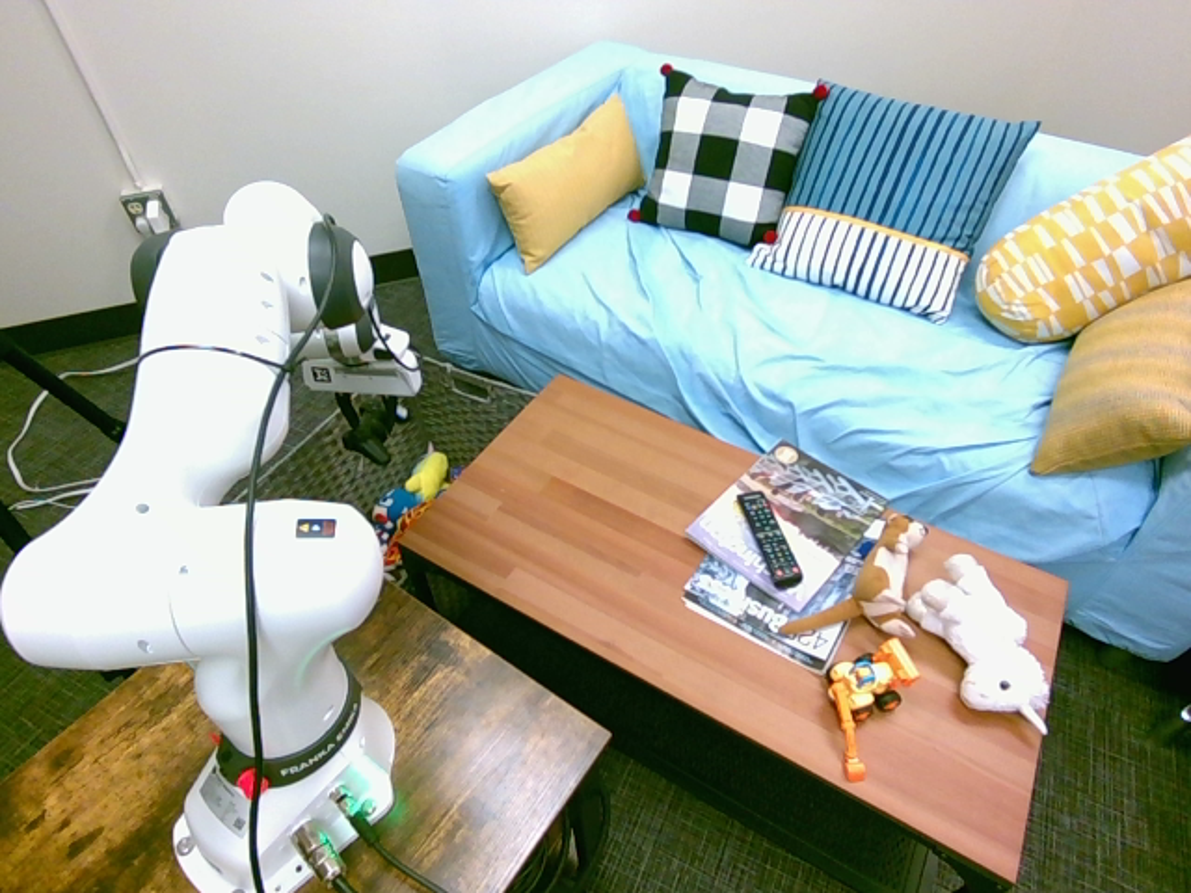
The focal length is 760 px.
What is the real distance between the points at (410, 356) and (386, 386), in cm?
6.9
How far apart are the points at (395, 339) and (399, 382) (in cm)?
7.6
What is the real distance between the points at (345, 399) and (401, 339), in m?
0.166
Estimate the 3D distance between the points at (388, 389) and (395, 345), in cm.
9.3
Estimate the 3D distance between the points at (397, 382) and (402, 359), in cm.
4.8
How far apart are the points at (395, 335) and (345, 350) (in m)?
0.158
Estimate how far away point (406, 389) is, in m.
1.314
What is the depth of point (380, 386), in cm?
131.2
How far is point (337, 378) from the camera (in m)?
1.308
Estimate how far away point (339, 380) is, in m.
1.310
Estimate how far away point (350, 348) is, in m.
1.132
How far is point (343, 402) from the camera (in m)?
1.352
